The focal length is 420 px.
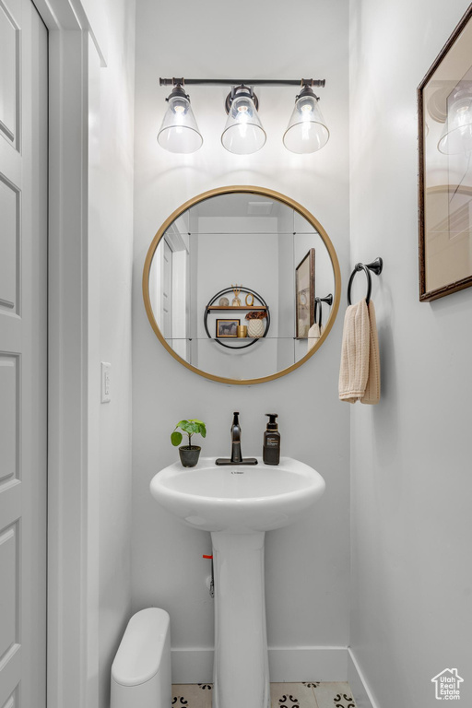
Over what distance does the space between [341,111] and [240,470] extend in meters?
1.44

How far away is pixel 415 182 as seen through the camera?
1079mm

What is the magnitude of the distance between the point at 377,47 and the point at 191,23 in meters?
0.76

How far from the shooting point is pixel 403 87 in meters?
1.15

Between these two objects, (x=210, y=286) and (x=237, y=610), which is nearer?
(x=237, y=610)

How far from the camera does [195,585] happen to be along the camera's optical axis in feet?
5.24

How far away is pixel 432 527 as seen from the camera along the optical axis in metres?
0.97

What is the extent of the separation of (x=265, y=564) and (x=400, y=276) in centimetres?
117

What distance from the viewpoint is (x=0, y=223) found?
835 mm

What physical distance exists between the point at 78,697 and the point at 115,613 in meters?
0.32

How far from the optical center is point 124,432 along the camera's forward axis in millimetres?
1502

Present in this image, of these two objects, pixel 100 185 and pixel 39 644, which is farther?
pixel 100 185

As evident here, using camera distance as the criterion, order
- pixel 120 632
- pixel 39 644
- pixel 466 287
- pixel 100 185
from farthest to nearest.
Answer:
pixel 120 632
pixel 100 185
pixel 39 644
pixel 466 287

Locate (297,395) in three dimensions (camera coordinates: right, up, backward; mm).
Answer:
(238, -159, -1626)

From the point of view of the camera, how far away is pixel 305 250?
1.63m

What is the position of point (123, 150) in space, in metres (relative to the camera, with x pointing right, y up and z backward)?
(-0.40, 0.72, -1.48)

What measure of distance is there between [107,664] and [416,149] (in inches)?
65.6

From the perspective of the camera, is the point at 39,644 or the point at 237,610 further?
the point at 237,610

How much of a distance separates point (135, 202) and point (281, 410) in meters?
0.99

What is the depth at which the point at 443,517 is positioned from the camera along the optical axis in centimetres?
92

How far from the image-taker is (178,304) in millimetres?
1604

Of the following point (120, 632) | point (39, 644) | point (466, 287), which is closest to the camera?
point (466, 287)

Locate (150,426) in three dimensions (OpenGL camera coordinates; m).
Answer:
(-0.33, -0.28, -1.61)
